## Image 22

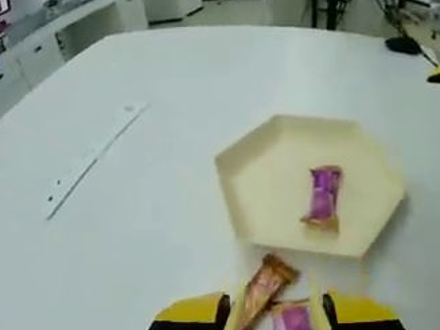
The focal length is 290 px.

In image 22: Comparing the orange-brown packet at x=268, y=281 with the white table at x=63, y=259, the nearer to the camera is the orange-brown packet.
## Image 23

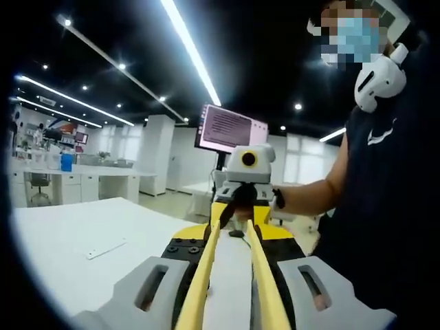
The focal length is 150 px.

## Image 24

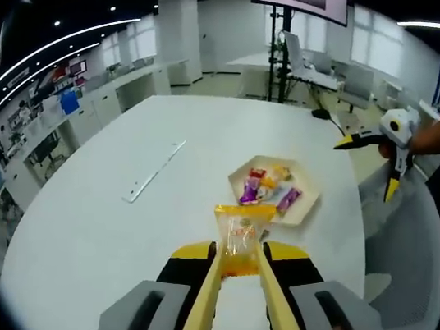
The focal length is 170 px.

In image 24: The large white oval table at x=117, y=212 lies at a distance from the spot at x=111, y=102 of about 86 inches.
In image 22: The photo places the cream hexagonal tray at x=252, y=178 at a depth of 13 inches.
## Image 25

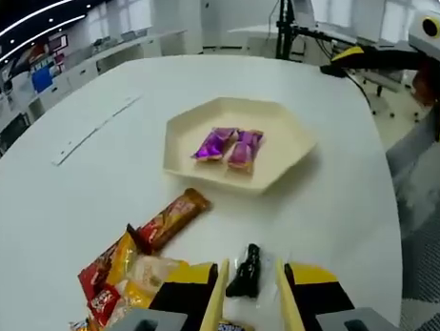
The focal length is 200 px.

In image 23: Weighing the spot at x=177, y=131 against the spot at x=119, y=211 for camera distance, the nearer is the spot at x=119, y=211.
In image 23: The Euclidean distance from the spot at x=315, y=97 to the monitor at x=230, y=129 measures 109 inches.
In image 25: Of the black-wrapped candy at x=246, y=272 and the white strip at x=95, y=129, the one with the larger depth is the white strip.
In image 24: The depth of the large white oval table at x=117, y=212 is 16 inches.
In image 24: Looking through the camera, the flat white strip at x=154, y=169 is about 20 inches away.
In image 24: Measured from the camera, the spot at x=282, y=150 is 20 inches away.
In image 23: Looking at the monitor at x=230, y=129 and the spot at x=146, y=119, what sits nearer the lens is the monitor at x=230, y=129.
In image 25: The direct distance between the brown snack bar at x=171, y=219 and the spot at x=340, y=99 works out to 18 inches.
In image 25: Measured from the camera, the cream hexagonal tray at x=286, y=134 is 12 inches away.
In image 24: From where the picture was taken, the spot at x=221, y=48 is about 153 inches away.
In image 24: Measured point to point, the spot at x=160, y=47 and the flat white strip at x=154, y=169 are 181 inches apart.
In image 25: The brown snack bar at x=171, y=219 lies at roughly 8 inches from the camera.
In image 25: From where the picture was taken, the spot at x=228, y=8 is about 138 inches away.
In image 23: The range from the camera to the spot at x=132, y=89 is 111 inches.
